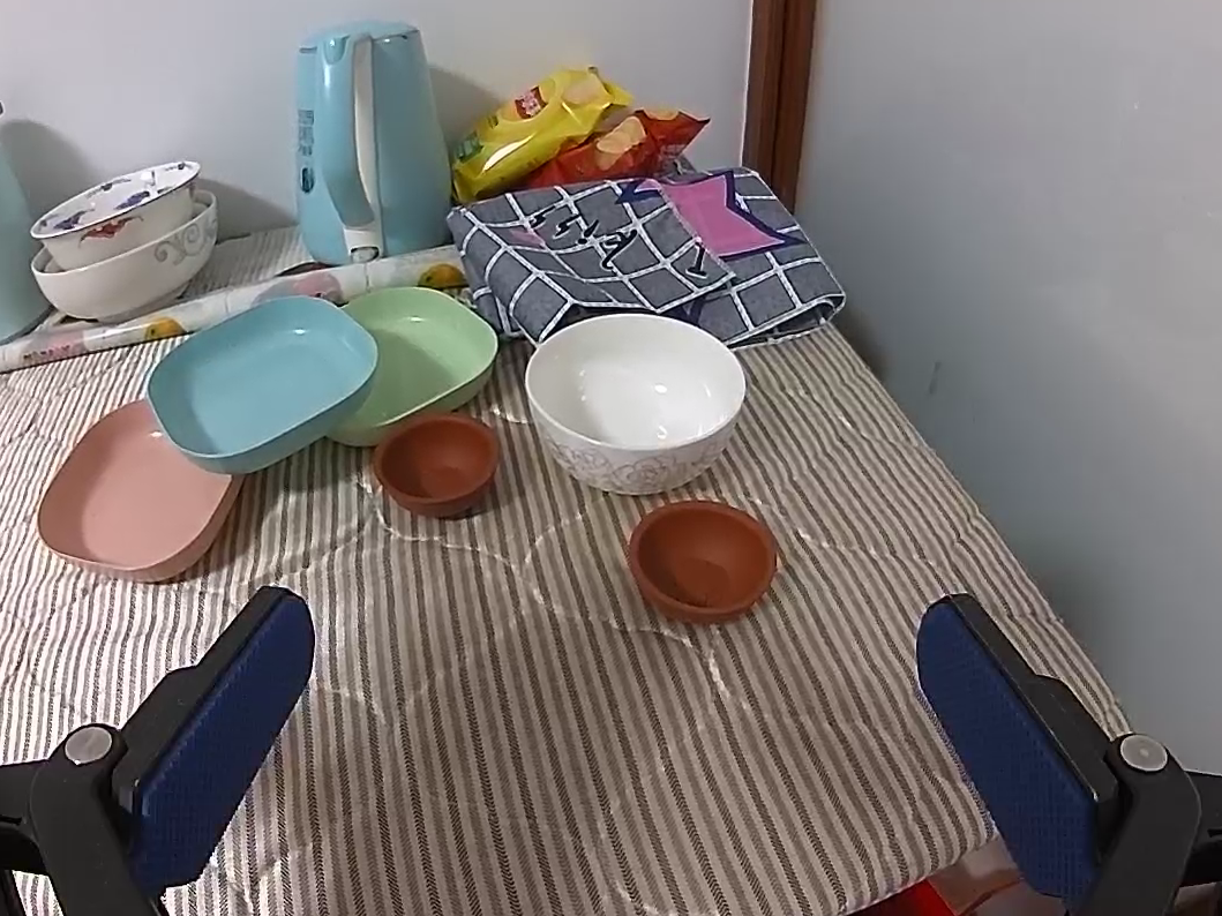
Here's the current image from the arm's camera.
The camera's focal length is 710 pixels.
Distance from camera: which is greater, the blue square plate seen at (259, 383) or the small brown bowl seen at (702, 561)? the blue square plate
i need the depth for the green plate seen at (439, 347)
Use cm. 49.7 cm
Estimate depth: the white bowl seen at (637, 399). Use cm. 43.1 cm
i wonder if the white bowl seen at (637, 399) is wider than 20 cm nope
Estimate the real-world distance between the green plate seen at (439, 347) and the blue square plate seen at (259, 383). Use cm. 13.3 cm
